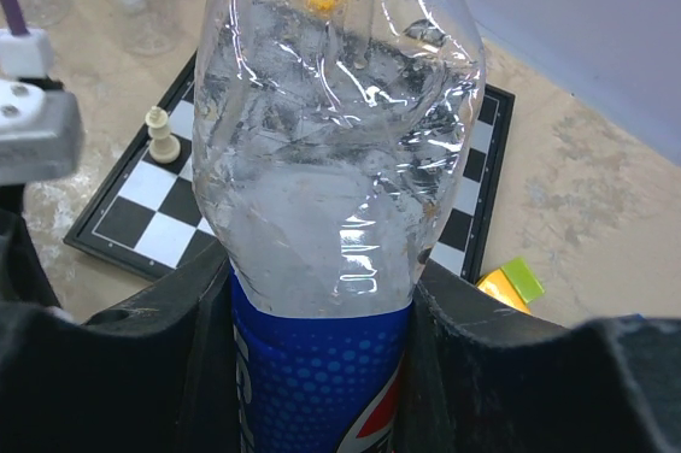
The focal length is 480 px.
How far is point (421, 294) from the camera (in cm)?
8.6
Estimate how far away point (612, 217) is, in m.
0.469
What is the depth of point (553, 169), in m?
0.486
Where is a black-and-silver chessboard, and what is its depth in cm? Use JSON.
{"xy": [144, 224], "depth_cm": 37.5}
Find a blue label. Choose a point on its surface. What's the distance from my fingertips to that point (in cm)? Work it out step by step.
Where the fingertips would meet: pixel (316, 228), depth ~ 14.9 cm
Blue label: pixel (315, 377), depth ~ 8.4 cm
Ahead = object depth - fingertip depth = 8.4 - 14.9 = -6.5 cm
Right of the fingertips ~ 0.0 cm
Down from the fingertips ~ 1.9 cm
Total distance = sqrt(ahead**2 + right**2 + down**2) = sqrt((-6.5)**2 + 0.0**2 + 1.9**2) = 6.8 cm
